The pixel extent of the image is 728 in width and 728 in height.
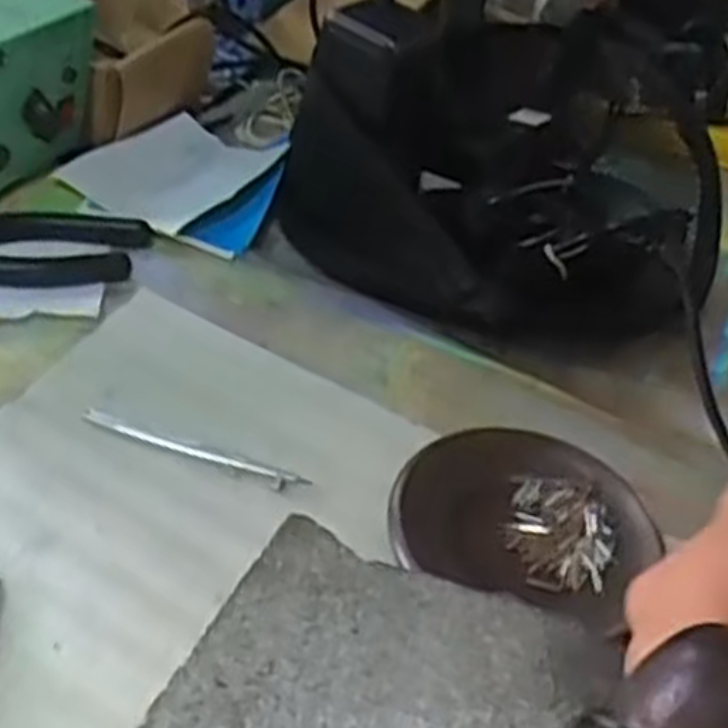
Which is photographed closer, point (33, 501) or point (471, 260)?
point (33, 501)

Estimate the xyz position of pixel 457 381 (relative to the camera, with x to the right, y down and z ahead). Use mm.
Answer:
(48, 8, 556)

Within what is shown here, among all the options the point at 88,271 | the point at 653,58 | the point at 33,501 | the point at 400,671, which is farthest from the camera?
the point at 653,58

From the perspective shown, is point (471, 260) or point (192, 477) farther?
point (471, 260)

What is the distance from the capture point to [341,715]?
1.124ft

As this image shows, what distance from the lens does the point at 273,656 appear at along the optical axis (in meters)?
0.352

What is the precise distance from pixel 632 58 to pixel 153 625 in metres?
0.523

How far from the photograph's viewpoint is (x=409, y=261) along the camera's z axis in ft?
1.896

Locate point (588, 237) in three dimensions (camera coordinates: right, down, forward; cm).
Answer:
(12.0, -6.8, 57.8)

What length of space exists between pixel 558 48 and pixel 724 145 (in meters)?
0.141

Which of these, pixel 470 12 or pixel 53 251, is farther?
pixel 470 12

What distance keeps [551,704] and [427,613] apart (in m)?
0.048

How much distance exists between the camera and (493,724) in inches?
13.81

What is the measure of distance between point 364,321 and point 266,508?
0.146 meters

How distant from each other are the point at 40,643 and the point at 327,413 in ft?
0.570

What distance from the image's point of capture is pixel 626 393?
57.3 cm

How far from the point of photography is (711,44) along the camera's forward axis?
2.462 ft

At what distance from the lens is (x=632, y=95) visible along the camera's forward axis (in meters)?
0.754

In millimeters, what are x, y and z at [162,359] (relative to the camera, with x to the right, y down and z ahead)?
(-100, -2, 522)

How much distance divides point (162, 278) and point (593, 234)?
232 millimetres

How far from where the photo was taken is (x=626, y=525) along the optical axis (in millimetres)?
476

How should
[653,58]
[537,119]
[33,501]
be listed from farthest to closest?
[653,58] → [537,119] → [33,501]

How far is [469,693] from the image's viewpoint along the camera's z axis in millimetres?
357
